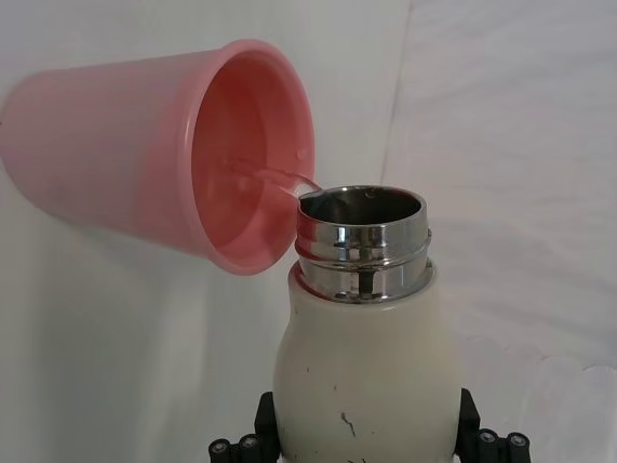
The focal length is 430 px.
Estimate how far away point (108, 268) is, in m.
0.19
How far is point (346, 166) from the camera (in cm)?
42.3
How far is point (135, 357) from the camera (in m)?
0.21
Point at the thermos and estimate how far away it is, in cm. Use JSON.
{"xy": [360, 367], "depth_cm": 12.9}
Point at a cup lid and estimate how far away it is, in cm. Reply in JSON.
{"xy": [162, 151], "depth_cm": 10.5}
